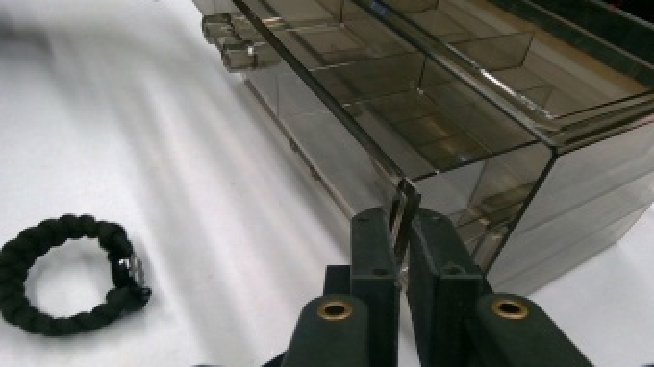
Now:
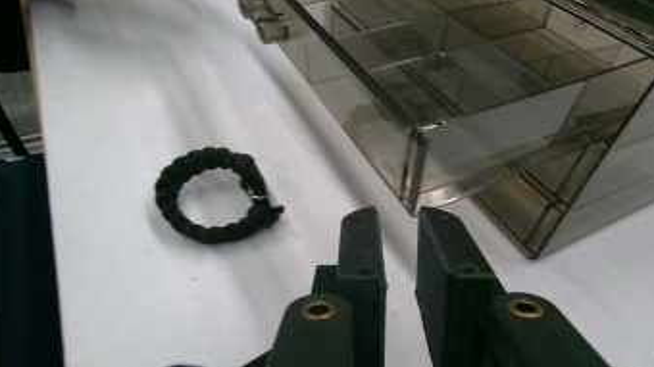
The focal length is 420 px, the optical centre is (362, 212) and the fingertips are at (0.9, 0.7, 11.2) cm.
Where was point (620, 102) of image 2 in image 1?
[516, 185]
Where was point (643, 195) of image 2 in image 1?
[565, 261]
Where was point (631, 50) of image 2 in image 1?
[524, 131]
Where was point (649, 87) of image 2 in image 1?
[543, 172]
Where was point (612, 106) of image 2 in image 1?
[515, 186]
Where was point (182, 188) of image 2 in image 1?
[38, 262]
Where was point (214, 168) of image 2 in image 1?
[79, 237]
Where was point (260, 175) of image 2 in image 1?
[130, 247]
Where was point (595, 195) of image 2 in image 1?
[505, 275]
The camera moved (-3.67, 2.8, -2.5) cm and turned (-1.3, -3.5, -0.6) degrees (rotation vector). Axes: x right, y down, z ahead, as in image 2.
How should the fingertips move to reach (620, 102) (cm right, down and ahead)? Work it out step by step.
Same point in image 1: (516, 185)
Lens distortion: small
Without the rotation = (516, 185) rotated by (1.3, 3.5, 0.6) degrees = (546, 176)
Shift in x = 546 - 620 = -74 px
Pixels from centre = 546 - 362 = 184 px
Depth = (focal length · move right - pixels from centre · move ahead) / shift = (420 · (-3.67) - 184 · (-2.5)) / (-74) = (-1541.4 - (-460)) / (-74) = -1081.4 / (-74) = 14.6 cm
Right of the camera = (x - centre x) · depth / focal length = (620 - 362) · 14.6 / 420 = 9.0 cm
Down from the camera = (y - centre y) · depth / focal length = (102 - 212) · 14.6 / 420 = -3.8 cm
From the fingertips = (right, down, depth) - fingertips = (9.0, -3.8, 14.6) - (0.9, 0.7, 11.2) = (8.1, -4.5, 3.4) cm
Between the fingers? no
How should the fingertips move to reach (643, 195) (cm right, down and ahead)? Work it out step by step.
Same point in image 1: (565, 261)
Lens distortion: small
Without the rotation = (565, 261) rotated by (1.3, 3.5, 0.6) degrees = (597, 255)
Shift in y = 255 - 195 = 60 px
Pixels from centre = 255 - 212 = 43 px
Depth = (focal length · move down - pixels from centre · move ahead) / shift = (420 · 2.8 - 43 · (-2.5)) / 60 = (1176 - (-107.5)) / 60 = 1283.5 / 60 = 21.4 cm
Right of the camera = (x - centre x) · depth / focal length = (643 - 362) · 21.4 / 420 = 14.3 cm
Down from the camera = (y - centre y) · depth / focal length = (195 - 212) · 21.4 / 420 = -0.9 cm
From the fingertips = (right, down, depth) - fingertips = (14.3, -0.9, 21.4) - (0.9, 0.7, 11.2) = (13.4, -1.6, 10.2) cm
Between the fingers? no
